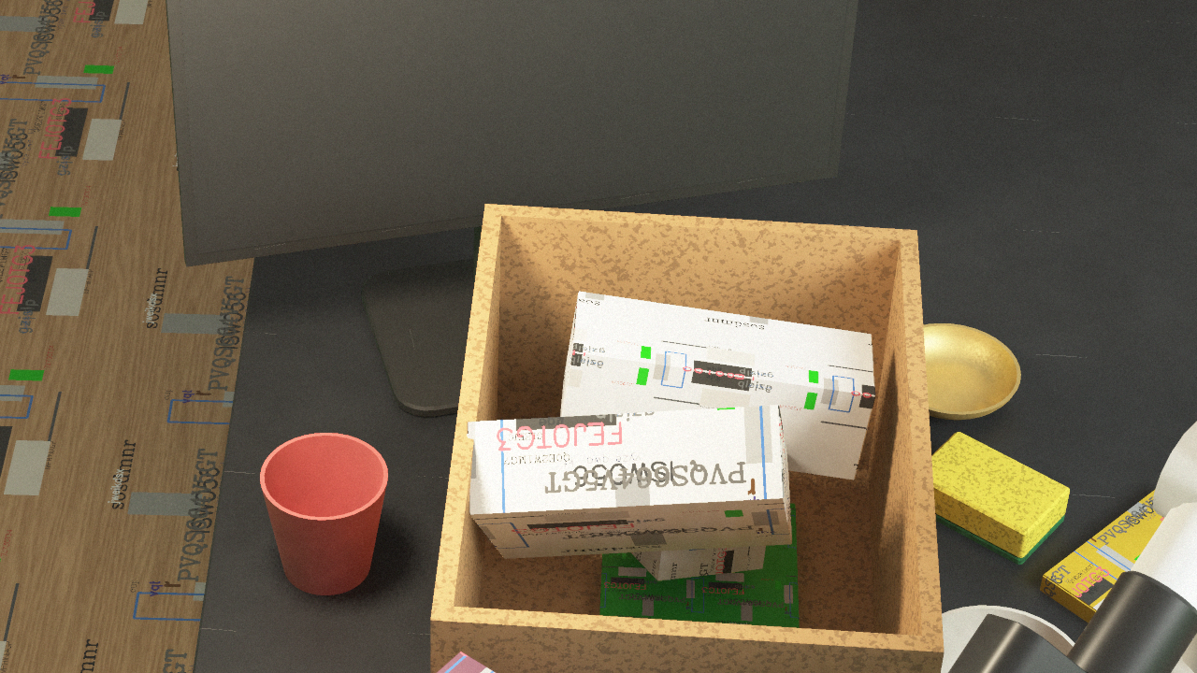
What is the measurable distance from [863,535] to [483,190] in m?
0.379

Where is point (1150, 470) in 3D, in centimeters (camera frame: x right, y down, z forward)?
(41.2, 10.0, 206.6)

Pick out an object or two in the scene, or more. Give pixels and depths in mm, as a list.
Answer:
- box [725, 372]: 1830 mm
- cup [324, 491]: 1957 mm

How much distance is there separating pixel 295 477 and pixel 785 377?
1.178ft

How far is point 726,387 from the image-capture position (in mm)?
1835

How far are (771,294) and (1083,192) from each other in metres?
0.484

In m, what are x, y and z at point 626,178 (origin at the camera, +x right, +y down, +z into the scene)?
(0.021, -0.119, 2.086)

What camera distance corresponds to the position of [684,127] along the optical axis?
6.790 ft

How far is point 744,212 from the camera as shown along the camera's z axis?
2287 mm

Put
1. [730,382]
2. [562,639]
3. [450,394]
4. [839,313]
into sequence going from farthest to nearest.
[450,394], [839,313], [730,382], [562,639]

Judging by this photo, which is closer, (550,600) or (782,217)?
(550,600)

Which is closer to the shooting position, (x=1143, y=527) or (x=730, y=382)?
(x=730, y=382)

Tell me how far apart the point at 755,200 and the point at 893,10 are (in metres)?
0.323

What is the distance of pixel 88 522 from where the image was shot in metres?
2.947

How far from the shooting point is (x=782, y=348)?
1863mm

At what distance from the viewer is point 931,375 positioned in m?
2.133

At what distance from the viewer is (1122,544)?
1983 mm

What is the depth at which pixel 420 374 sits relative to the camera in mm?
2101
